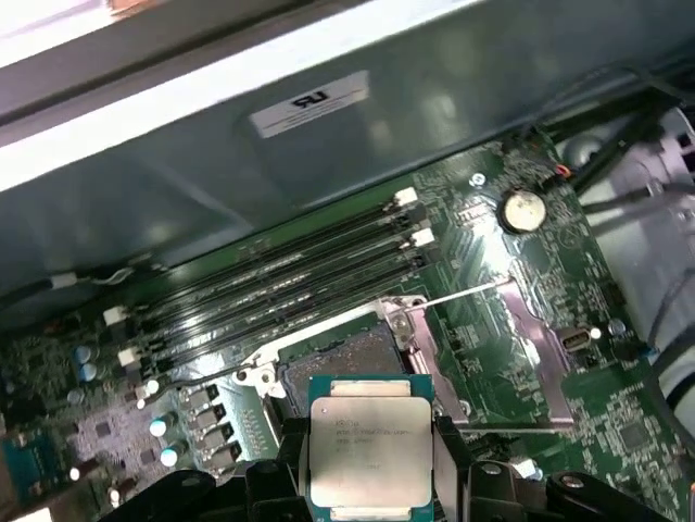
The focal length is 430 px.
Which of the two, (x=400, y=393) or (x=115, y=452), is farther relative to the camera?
(x=115, y=452)

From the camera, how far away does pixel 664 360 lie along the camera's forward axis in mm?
184

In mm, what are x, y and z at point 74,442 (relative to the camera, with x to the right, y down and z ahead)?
(-135, 88, 213)

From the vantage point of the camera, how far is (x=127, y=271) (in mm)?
198

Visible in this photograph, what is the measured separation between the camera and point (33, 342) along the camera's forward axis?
21.6cm

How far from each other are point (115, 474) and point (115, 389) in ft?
0.136

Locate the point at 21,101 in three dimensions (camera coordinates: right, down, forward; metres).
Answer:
(-0.052, -0.026, 0.068)

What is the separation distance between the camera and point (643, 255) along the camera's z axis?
0.229 meters

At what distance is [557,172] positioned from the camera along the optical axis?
201 mm

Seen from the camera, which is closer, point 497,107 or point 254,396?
point 497,107

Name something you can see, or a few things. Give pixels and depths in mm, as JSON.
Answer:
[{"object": "open socket", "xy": [339, 364], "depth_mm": 211}]

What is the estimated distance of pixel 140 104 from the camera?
6.9 centimetres

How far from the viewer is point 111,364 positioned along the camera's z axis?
21.5 cm

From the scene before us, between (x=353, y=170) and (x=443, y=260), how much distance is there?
0.068 metres

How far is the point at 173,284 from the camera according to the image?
0.216 meters

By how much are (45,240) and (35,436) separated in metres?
0.138

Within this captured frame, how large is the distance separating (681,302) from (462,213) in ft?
0.421

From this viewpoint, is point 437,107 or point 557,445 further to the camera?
point 557,445
